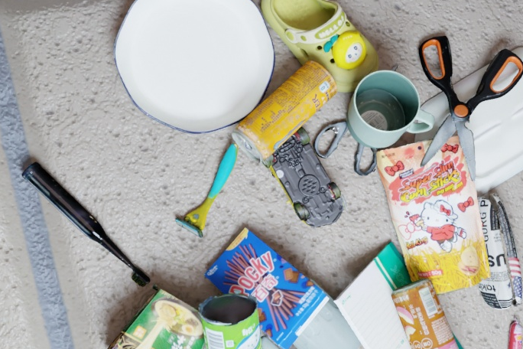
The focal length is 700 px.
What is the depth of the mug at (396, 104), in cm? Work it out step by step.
Edges: (347, 123), (418, 94)
Real size parallel to the image plane ≈ 10.2 cm
Size in the image = sqrt((418 - 347)^2 + (123 - 94)^2) = 77 px
Distance from the camera = focal length * real size / size in the image = 700 * 10.2 / 77 = 92.7 cm
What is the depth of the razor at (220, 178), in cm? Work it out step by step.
Edges: (233, 142), (192, 232)
Real size parallel to the image plane ≈ 13.2 cm
Size in the image = sqrt((233 - 192)^2 + (232 - 142)^2) = 99 px
Distance from the camera = focal length * real size / size in the image = 700 * 13.2 / 99 = 93.3 cm
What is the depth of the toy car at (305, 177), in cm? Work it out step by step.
Edges: (283, 142), (333, 223)
Real size parallel to the image plane ≈ 12.8 cm
Size in the image = sqrt((333 - 283)^2 + (223 - 142)^2) = 95 px
Distance from the camera = focal length * real size / size in the image = 700 * 12.8 / 95 = 94.3 cm
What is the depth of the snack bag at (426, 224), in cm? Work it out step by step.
Edges: (416, 141), (459, 289)
Real size parallel to the image plane ≈ 21.1 cm
Size in the image = sqrt((459 - 416)^2 + (289 - 141)^2) = 154 px
Distance from the camera = focal length * real size / size in the image = 700 * 21.1 / 154 = 95.9 cm
